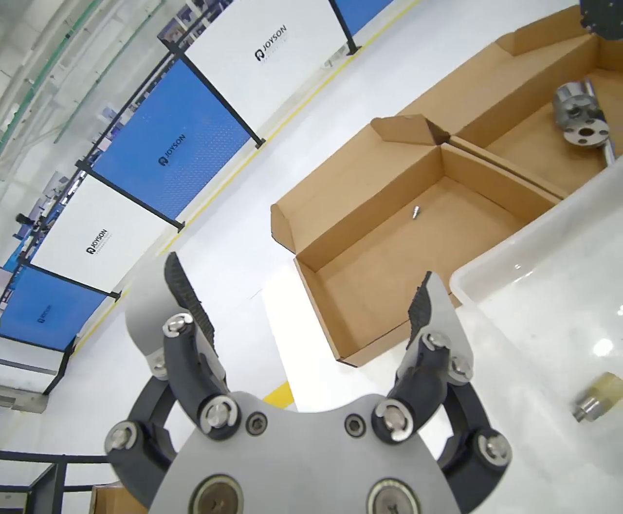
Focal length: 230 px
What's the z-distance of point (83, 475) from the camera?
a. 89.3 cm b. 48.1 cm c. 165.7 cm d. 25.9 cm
c
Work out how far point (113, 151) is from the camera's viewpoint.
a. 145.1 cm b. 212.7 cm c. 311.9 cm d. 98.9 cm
b
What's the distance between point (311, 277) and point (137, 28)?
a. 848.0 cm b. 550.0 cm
b
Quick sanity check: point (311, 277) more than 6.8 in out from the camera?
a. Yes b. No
a
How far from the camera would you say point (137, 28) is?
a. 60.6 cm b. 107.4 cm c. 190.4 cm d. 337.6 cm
d
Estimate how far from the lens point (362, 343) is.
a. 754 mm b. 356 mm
b
